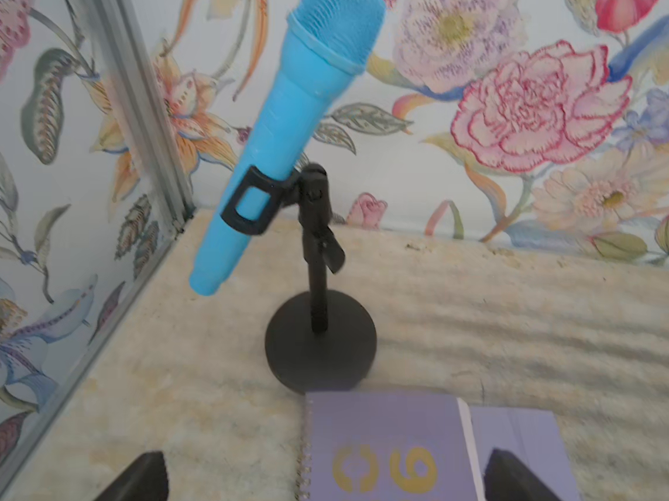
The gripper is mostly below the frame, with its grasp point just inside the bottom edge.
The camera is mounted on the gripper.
Question: How far does the TCP still need to travel forward to reach the level of the black stand seen at (x=320, y=349)? Use inches. Answer in JSON.
Answer: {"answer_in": 9.2}

